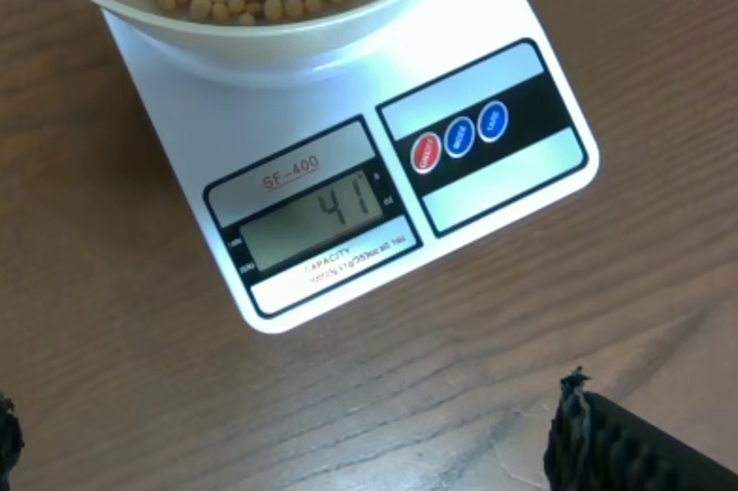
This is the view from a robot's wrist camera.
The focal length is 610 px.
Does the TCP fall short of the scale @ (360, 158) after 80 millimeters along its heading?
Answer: yep
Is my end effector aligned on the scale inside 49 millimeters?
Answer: yep
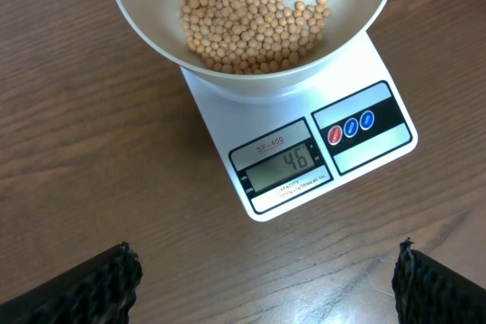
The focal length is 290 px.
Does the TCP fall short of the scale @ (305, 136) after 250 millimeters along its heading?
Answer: nope
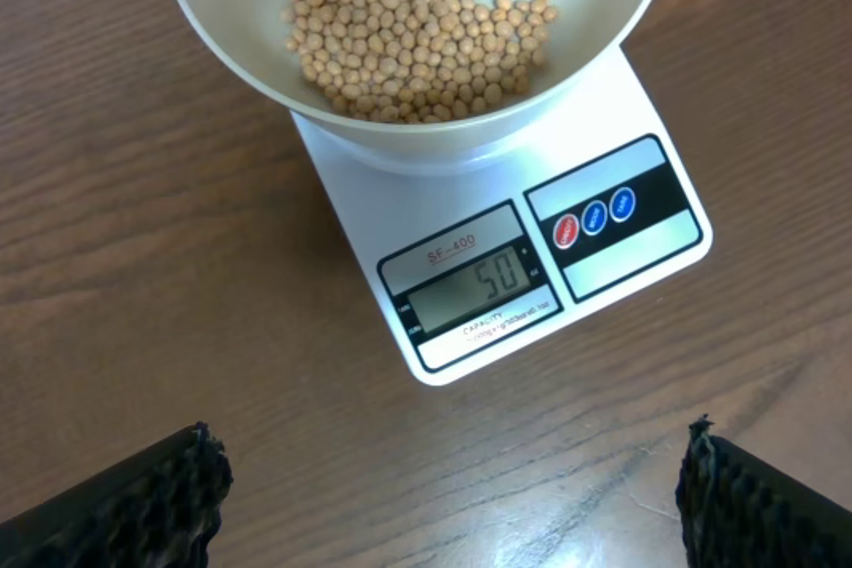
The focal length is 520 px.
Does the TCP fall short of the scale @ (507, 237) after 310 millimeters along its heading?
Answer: nope
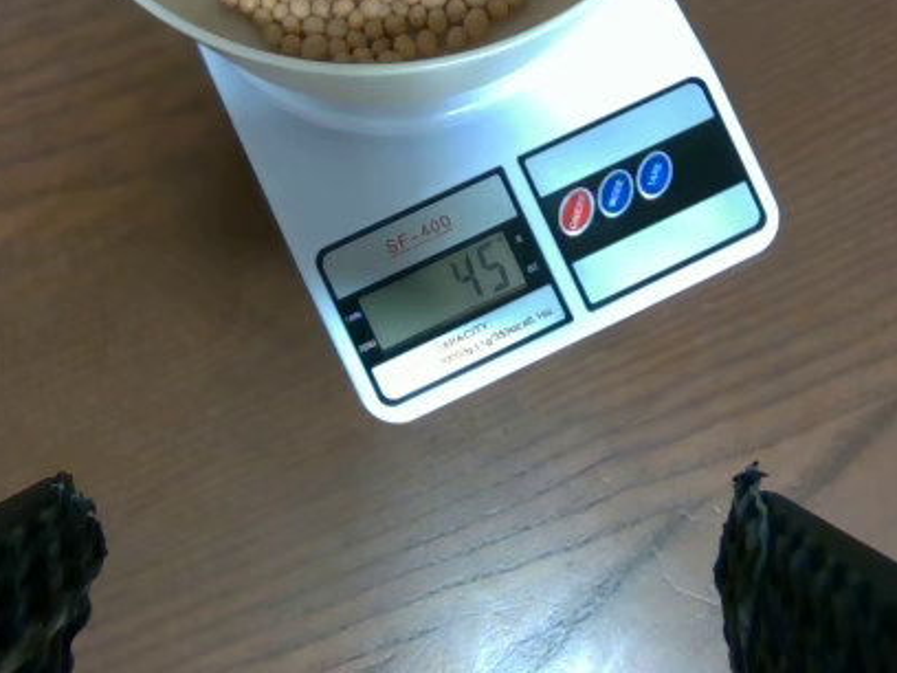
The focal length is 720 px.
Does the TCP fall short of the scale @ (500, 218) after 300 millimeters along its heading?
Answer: nope
